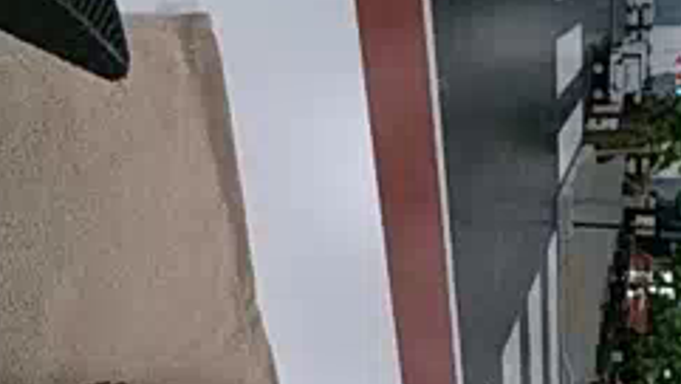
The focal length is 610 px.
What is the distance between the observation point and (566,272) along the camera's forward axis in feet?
22.400

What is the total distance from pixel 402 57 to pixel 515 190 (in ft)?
7.767

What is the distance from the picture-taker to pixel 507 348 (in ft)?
14.925

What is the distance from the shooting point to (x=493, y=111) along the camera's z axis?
407.2 centimetres

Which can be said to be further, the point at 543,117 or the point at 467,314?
the point at 543,117

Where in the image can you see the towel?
[55, 218]

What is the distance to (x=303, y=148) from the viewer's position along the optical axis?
44.6cm

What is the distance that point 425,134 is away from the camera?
9.807 feet

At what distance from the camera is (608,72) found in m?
8.623

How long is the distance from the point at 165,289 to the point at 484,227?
378.2 centimetres

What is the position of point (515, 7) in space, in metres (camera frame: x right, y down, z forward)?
(1.304, -1.370, 4.566)

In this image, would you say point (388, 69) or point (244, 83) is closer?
point (244, 83)

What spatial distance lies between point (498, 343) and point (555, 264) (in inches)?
85.30

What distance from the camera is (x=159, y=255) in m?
0.317

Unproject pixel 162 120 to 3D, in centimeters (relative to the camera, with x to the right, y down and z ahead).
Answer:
(-8.8, -3.5, 31.1)

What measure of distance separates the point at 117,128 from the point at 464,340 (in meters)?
3.573

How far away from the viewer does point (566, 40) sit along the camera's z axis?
6.649 meters

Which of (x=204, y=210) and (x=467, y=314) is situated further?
(x=467, y=314)
